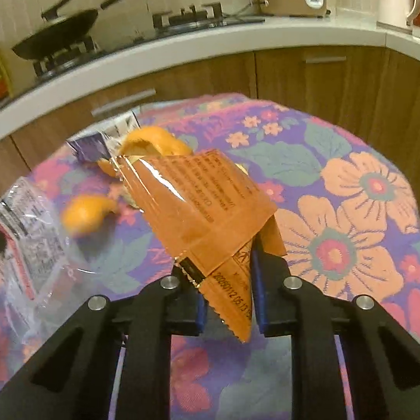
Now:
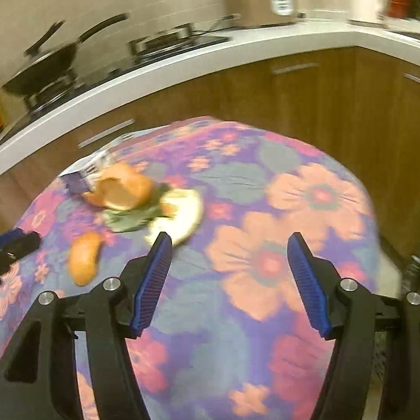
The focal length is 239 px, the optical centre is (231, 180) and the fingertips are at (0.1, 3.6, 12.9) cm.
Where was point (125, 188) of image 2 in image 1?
[158, 153]
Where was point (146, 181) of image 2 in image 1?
[182, 149]
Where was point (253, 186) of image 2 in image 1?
[304, 168]
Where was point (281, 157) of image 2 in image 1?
[329, 142]
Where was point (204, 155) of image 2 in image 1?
[242, 131]
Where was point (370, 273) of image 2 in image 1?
out of view
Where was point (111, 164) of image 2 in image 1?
[136, 129]
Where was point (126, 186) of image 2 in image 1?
[159, 151]
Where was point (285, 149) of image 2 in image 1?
[333, 134]
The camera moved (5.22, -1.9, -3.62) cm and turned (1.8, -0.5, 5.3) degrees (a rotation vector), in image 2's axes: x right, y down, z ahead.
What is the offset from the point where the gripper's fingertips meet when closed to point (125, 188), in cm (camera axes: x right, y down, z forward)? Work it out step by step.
Match in image 1: (158, 153)
Lens distortion: too large to triangulate
Depth ≈ 24.8 cm
Right of the camera ≈ -11.9 cm
Down from the camera ≈ 0.8 cm
Offset = (right, down, depth) - fingertips = (-11.9, 0.8, 24.8) - (0.1, 3.6, 12.9) = (-12.0, -2.8, 11.9) cm
Between the fingers? no
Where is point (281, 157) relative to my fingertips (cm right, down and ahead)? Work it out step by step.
Match in image 1: (329, 142)
Lens distortion: too large to triangulate
Depth ≈ 30.8 cm
Right of the camera = (x - centre x) × depth / focal length = (281 - 231) × 30.8 / 239 = 6.4 cm
Down from the camera = (y - centre y) × depth / focal length = (157 - 180) × 30.8 / 239 = -3.0 cm
Offset = (right, down, depth) - fingertips = (6.4, -3.0, 30.8) - (0.1, 3.6, 12.9) = (6.3, -6.6, 17.9) cm
Between the fingers? no
